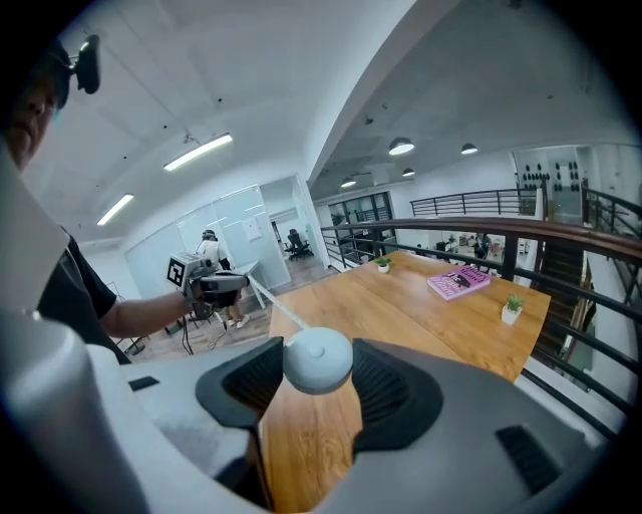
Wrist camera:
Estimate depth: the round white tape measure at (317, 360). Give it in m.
The depth is 0.09 m.

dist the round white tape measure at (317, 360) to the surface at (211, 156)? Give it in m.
It's about 4.07 m.

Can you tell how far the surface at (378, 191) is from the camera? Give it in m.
Maybe 6.37 m.

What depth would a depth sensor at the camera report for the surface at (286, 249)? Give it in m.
The surface at (286, 249) sits about 5.64 m away.

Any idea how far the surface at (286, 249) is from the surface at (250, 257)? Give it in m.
About 2.49 m.

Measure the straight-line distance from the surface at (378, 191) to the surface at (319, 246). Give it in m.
Roughly 4.89 m in a straight line.

